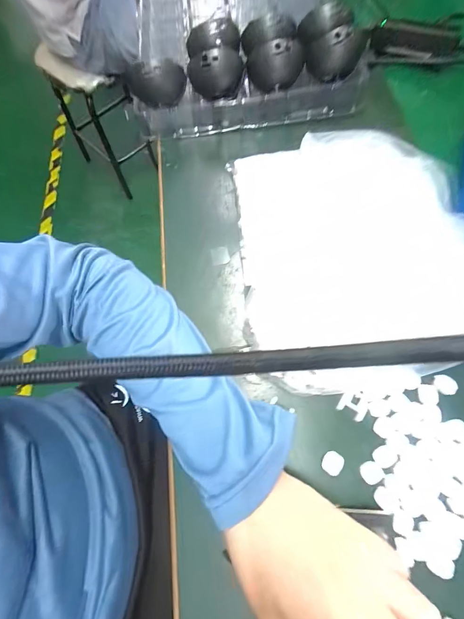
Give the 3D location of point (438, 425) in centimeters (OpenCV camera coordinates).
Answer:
(17.8, 9.8, 25.8)

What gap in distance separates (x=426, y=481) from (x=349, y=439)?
64 mm

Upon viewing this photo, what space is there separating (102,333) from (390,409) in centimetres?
25.9

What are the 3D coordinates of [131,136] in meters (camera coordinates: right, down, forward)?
(-0.471, -0.815, 1.339)

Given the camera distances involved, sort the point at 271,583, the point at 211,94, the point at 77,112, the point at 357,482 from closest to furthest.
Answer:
the point at 271,583, the point at 357,482, the point at 211,94, the point at 77,112

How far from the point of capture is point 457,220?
0.26m

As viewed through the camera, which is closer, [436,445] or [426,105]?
[436,445]

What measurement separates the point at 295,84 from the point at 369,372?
0.36 m

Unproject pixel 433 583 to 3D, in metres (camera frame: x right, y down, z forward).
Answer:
(0.148, 0.200, 0.227)

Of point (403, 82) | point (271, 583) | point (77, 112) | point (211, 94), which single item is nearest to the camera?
point (271, 583)

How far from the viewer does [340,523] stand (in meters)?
0.21

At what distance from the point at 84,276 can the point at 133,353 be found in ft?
0.26

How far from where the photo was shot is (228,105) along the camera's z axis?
37.5cm

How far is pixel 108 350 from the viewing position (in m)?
0.25

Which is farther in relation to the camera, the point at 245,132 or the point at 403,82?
the point at 403,82

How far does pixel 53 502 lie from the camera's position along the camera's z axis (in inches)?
11.58

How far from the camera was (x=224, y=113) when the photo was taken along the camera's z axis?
387 millimetres

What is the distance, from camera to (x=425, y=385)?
26.8 centimetres

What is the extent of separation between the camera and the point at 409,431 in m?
0.26

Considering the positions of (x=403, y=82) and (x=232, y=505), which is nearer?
(x=232, y=505)

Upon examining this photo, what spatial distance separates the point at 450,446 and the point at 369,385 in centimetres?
7.7

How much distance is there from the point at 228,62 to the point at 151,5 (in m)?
0.35

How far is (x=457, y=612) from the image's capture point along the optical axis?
0.22 m
